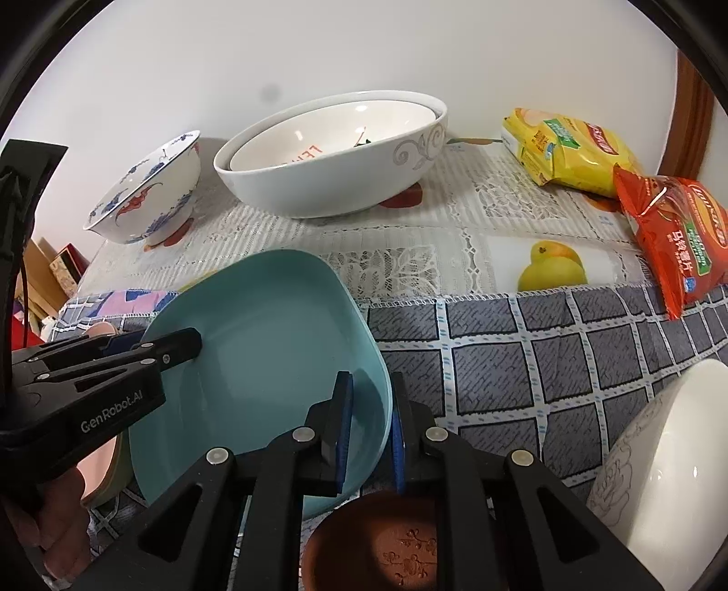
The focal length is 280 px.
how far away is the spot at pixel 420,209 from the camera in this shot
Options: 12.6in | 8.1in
8.1in
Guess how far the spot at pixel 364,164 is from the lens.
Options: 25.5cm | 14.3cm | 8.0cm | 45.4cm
14.3cm
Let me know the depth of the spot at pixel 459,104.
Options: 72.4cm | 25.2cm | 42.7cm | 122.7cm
25.2cm
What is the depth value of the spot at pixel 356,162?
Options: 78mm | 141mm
141mm
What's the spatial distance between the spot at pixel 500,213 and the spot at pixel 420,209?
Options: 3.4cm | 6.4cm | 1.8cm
6.4cm
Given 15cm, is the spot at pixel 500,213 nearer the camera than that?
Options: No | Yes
No
